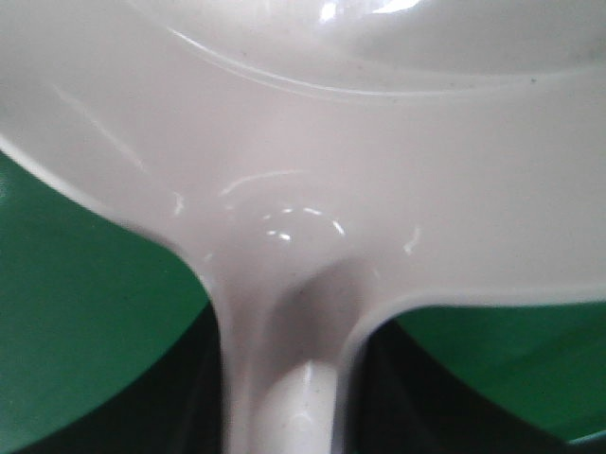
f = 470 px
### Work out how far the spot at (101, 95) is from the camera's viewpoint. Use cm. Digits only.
11.2

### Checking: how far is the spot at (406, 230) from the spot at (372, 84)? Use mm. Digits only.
41

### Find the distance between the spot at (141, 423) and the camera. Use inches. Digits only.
2.7

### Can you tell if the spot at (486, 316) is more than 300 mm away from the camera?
nope

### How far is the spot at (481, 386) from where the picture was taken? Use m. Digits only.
0.164

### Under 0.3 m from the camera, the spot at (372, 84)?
yep

